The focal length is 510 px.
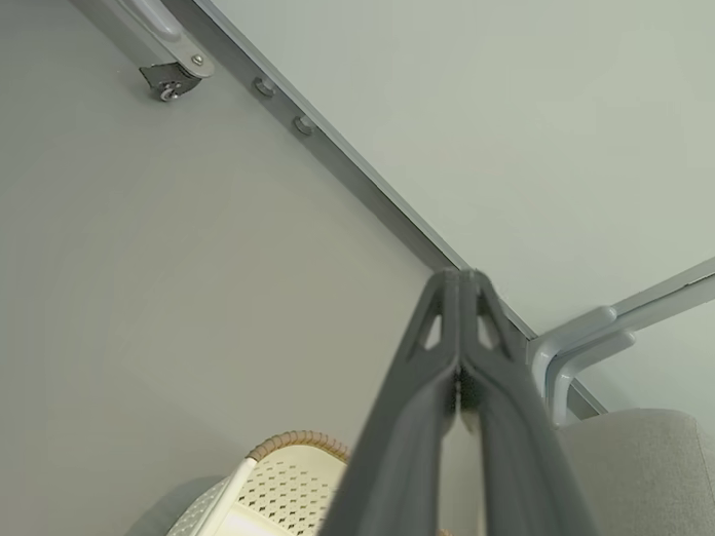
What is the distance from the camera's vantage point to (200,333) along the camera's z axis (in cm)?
60.2

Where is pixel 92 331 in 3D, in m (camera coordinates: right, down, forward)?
(-0.253, 0.061, 0.535)

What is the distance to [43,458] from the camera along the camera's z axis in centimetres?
46.2

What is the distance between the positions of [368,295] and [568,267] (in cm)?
34.7

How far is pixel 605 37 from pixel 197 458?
686 millimetres

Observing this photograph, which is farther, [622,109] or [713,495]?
[622,109]

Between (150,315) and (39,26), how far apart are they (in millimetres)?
385

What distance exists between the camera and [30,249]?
534 mm

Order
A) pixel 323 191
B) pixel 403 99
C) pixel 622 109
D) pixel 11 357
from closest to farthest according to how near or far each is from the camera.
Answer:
pixel 11 357
pixel 622 109
pixel 403 99
pixel 323 191

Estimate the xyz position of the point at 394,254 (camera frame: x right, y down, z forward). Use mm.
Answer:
(69, -25, 891)

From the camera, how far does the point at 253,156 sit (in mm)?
783

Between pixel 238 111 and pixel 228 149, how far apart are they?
0.290 feet

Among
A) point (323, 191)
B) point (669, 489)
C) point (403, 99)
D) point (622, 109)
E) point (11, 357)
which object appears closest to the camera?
point (11, 357)

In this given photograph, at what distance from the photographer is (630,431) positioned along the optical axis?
645 mm

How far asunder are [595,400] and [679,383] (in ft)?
0.559

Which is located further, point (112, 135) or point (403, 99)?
point (403, 99)

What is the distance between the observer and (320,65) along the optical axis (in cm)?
75.4

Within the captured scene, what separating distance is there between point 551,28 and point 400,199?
0.353 meters

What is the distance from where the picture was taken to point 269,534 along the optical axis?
526 millimetres

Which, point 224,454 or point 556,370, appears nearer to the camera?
point 224,454

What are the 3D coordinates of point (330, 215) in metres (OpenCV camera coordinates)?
(-0.040, -0.086, 0.833)

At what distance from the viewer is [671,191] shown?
2.252ft

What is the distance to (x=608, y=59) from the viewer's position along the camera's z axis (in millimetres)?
612
